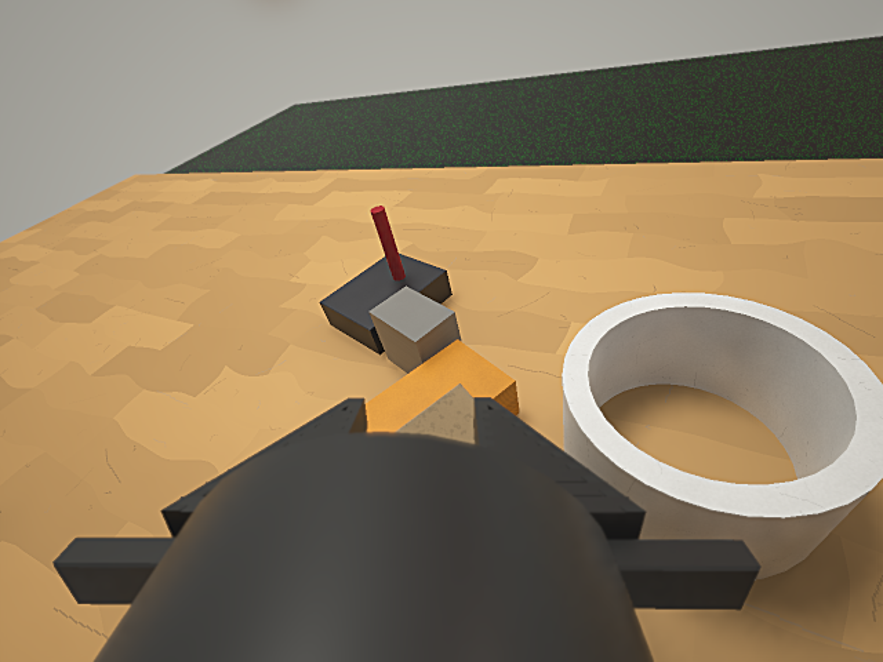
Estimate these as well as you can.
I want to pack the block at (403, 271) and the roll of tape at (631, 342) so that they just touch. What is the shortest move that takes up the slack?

About 113 millimetres

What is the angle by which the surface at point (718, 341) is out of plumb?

About 0°

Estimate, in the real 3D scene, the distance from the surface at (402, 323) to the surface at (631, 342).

About 107 millimetres

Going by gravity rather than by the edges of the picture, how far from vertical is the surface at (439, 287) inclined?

About 1°

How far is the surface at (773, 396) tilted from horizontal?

About 90°

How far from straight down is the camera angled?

About 49°

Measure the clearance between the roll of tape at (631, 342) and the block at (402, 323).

About 64 millimetres

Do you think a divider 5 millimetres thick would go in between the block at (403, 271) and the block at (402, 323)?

Yep

